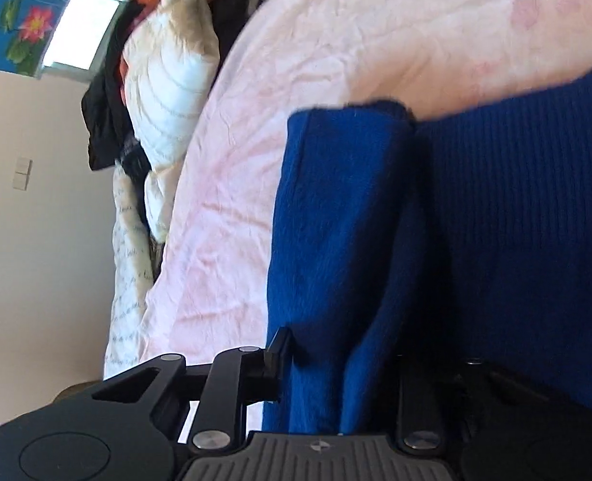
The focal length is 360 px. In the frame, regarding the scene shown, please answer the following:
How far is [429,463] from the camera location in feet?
0.16

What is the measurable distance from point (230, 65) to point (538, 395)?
492mm

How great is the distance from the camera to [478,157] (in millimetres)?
117

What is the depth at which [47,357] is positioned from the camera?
5.784 feet

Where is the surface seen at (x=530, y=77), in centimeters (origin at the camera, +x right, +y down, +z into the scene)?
(10.1, -7.3, 12.1)

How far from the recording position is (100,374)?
1.96m

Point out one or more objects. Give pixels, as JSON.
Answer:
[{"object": "folded blue sleeve", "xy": [337, 236]}]

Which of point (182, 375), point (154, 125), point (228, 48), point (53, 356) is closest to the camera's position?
point (182, 375)

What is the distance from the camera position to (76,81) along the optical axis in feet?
5.22

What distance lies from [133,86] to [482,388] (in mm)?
743

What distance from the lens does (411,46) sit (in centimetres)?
18.6

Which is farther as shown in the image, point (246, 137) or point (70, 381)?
point (70, 381)

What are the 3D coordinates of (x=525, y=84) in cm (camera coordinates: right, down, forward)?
(9.9, -7.0, 12.3)

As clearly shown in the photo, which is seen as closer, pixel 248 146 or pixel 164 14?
pixel 248 146

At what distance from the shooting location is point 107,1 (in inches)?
60.67

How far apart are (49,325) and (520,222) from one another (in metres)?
2.34

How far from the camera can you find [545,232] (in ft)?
0.31

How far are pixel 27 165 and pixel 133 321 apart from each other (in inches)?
57.36
